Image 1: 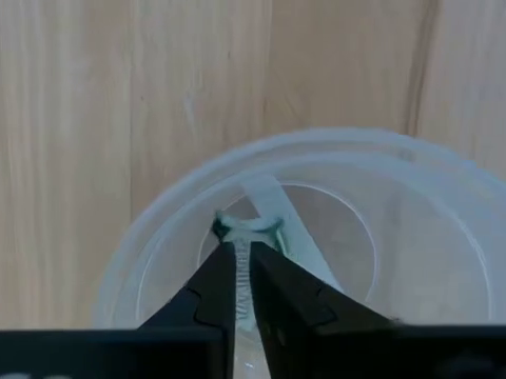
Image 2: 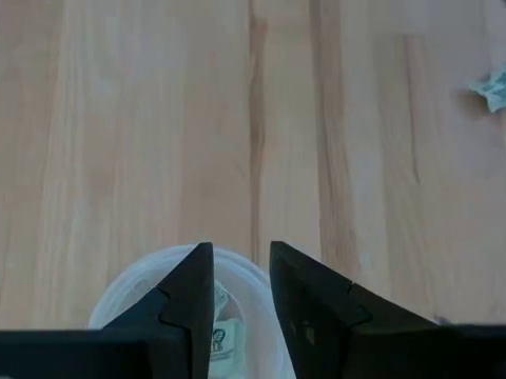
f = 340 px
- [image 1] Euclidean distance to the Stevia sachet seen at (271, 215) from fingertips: 2.0 cm.
